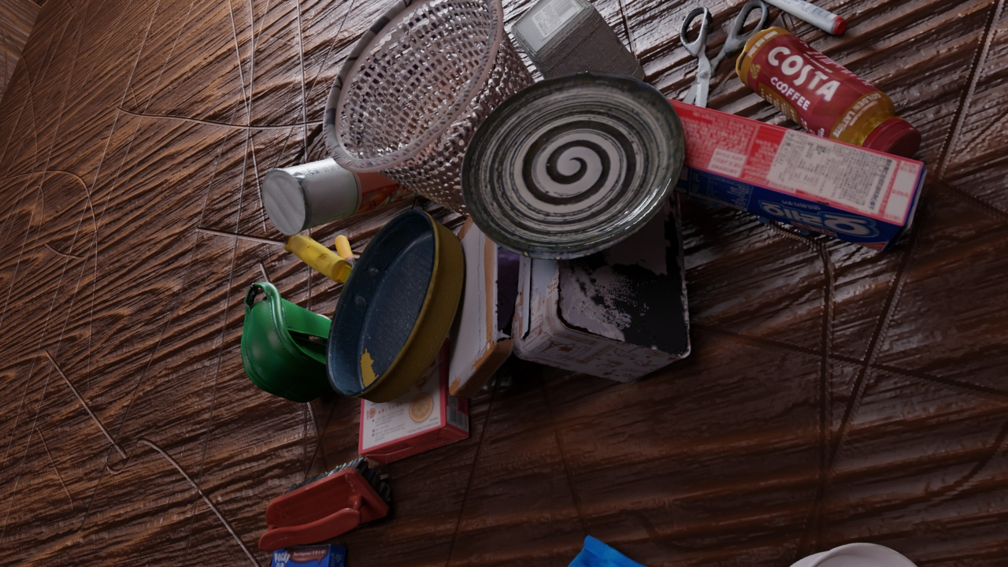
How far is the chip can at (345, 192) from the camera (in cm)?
82.2
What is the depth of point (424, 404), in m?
0.729
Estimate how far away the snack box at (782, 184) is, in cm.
57.1
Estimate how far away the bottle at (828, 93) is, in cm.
61.1
